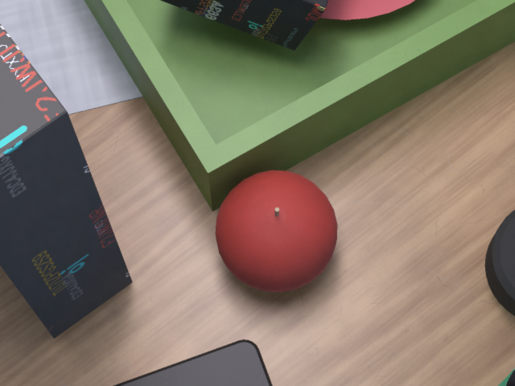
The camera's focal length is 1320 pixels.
How far is the surface at [158, 20] from the surface at [186, 336]?
21.2 centimeters
Is the surface at [245, 133] more than 200 centimeters from where the picture was taken? Yes or no?
No
The surface at [186, 336]: more than 200 centimeters from the lens or not? Yes or no?
No
Estimate the distance from the camera to the surface at [315, 276].
78.5 centimeters
